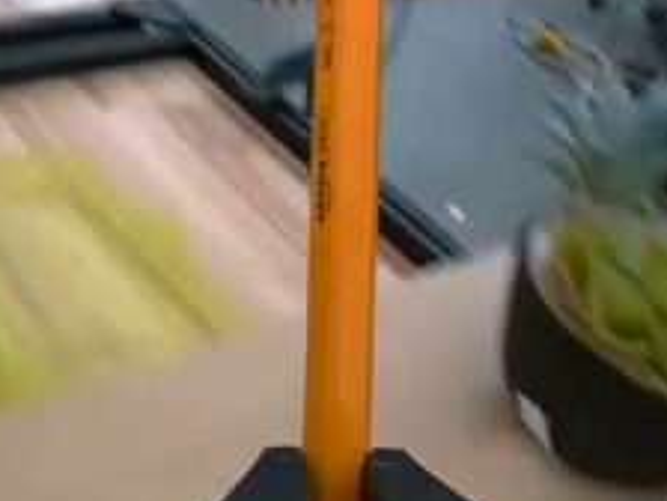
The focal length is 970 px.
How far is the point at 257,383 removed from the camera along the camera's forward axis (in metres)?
0.330

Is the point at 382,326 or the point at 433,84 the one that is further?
the point at 433,84

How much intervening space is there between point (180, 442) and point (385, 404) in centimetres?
7.6

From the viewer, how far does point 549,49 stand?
312.1 centimetres

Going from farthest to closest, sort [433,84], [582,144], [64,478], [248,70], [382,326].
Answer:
[433,84] > [248,70] > [382,326] > [582,144] > [64,478]

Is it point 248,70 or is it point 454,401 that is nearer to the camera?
point 454,401

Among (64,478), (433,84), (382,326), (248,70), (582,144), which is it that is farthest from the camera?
(433,84)

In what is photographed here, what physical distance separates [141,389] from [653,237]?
168 millimetres

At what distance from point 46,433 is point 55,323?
10.07 inches

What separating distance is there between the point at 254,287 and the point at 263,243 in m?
0.048

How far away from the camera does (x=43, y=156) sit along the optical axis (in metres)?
0.664

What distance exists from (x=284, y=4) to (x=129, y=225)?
2488mm

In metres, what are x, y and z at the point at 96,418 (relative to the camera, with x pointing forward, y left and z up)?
(0.300, 0.076, -0.054)

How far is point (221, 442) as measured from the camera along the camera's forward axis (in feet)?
0.998

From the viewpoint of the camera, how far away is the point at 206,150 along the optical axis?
71.6 centimetres

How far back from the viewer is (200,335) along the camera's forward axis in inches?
21.86

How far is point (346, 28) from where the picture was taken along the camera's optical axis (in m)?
0.112

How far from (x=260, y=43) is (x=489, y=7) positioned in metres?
0.930

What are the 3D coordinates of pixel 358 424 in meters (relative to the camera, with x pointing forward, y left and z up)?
(0.105, -0.002, -0.019)

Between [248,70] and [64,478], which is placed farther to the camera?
[248,70]

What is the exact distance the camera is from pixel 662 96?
33.2cm

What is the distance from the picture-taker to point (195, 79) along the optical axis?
2.603 feet

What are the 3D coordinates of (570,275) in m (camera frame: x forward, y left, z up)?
(0.302, -0.071, -0.008)
